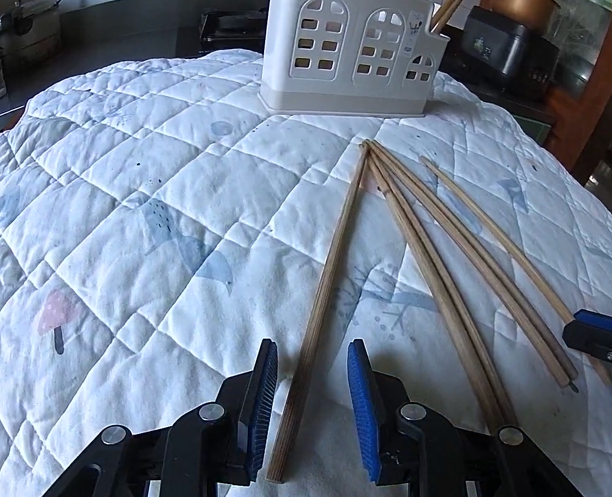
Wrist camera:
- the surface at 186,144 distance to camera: 243 mm
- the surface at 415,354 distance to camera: 142 mm
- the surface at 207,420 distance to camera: 66 mm
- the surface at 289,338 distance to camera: 142 mm
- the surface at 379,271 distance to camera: 179 mm
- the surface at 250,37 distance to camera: 622 mm
